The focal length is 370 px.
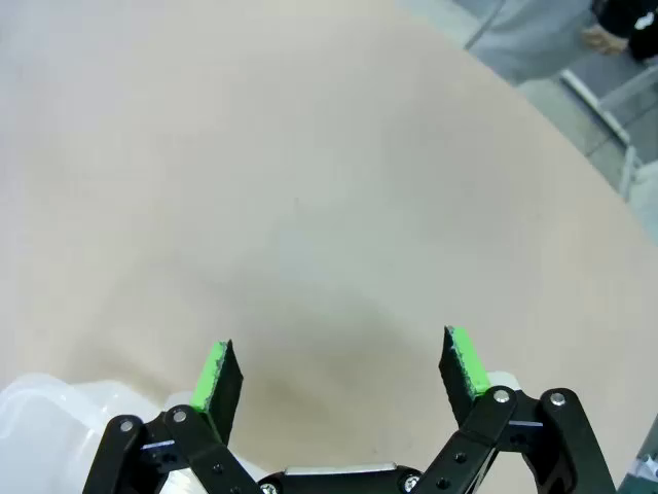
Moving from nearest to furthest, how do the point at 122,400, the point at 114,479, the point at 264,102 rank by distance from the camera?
1. the point at 114,479
2. the point at 122,400
3. the point at 264,102

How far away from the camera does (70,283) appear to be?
223mm

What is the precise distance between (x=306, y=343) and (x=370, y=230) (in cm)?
8.9

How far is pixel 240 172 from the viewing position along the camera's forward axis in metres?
0.249

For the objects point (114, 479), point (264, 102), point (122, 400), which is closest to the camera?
point (114, 479)

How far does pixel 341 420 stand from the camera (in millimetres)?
240

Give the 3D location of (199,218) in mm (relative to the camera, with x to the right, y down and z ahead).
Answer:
(-88, -25, 242)

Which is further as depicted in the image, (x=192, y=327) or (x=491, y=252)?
(x=491, y=252)

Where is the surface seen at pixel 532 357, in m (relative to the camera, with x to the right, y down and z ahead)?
(0.165, 0.083, 0.265)

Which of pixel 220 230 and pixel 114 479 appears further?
pixel 220 230

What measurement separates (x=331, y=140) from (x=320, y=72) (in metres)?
0.060

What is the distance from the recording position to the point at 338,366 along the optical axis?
244 mm

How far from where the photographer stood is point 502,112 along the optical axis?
0.287 meters

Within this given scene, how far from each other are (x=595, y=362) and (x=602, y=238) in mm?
118

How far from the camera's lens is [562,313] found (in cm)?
27.4

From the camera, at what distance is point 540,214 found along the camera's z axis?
281mm

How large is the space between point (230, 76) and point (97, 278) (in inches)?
7.02

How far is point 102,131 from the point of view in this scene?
0.779ft

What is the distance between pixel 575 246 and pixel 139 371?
36.5 centimetres

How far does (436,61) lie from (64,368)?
387 millimetres

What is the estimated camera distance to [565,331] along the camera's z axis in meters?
0.273

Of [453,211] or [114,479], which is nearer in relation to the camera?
[114,479]

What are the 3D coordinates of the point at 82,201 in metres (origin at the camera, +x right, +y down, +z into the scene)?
(-0.181, -0.040, 0.230)
